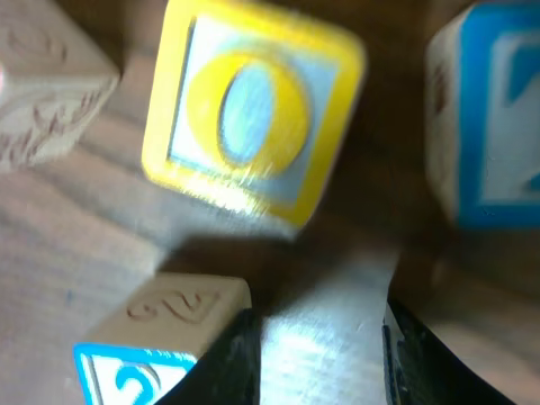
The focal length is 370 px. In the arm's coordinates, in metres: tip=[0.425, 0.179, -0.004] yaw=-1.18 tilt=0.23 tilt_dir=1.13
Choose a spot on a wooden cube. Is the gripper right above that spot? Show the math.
Wooden cube: at (141, 350)
Going straight down, the gripper lands at: (314, 321)
Offset right in the image ~ -0.031 m
Offset up in the image ~ 0.008 m (as if seen from straight overhead; perspective puts the point's pixel below the landing spot)
Image right, in the arm's axes = (cos(yaw), sin(yaw)) = (cos(-1.18), sin(-1.18)) = (0.381, -0.925)
Image up, in the arm's axes = (-sin(yaw), cos(yaw)) = (0.925, 0.381)
Move = offset right * image right + offset up * image up = -0.031 * (0.381, -0.925) + 0.008 * (0.925, 0.381) = (-0.004, 0.032) m
New position = tip + move = (0.425, 0.179) + (-0.004, 0.032) = (0.421, 0.211) m
Length of the move = sqrt((-0.004)**2 + 0.032**2) = 0.032 m
Lined up (within 0.02 m)? 0.032 >= 0.02, so no
